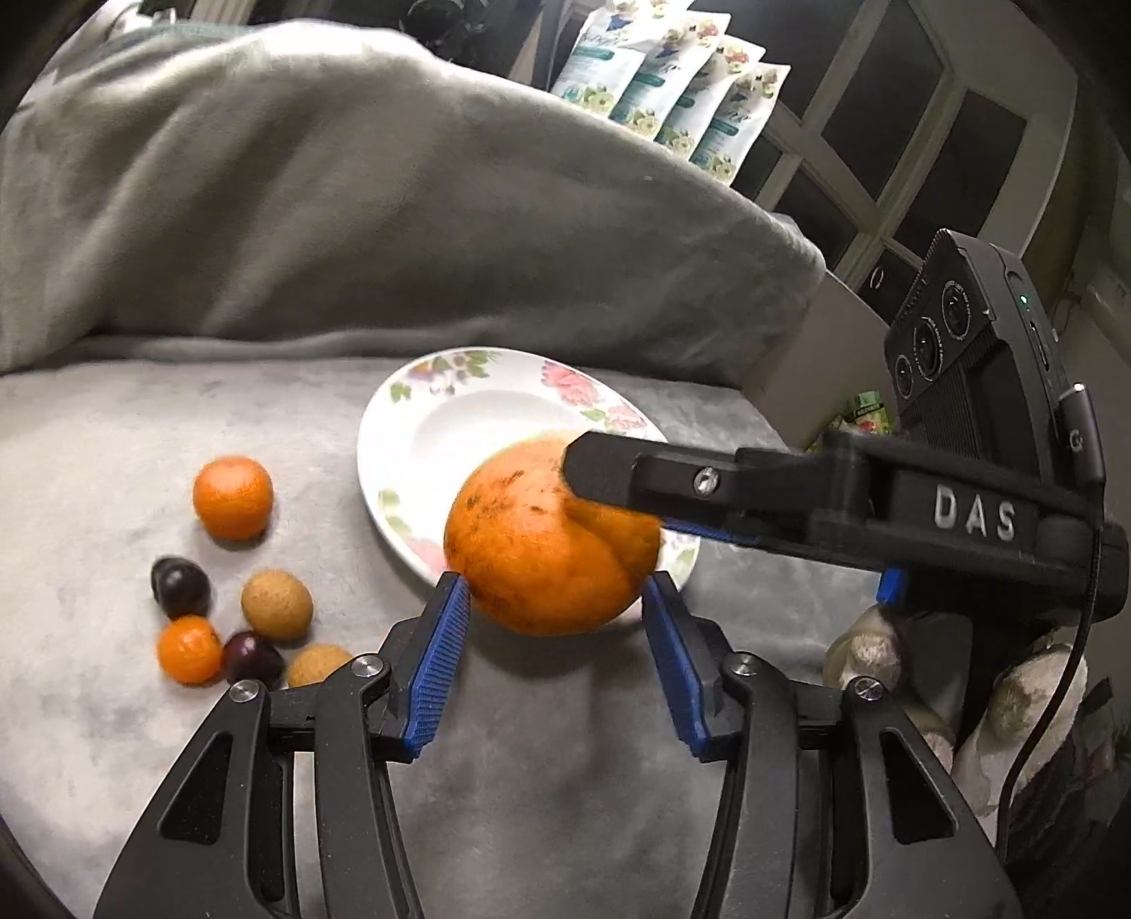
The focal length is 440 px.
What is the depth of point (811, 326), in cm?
45.1
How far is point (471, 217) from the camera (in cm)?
22.7
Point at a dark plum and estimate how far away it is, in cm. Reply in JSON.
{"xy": [249, 655], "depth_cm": 10.9}
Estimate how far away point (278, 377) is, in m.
0.218
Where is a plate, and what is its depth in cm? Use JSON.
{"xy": [449, 410], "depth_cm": 23.6}
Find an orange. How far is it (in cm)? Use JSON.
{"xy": [551, 563], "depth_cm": 10.9}
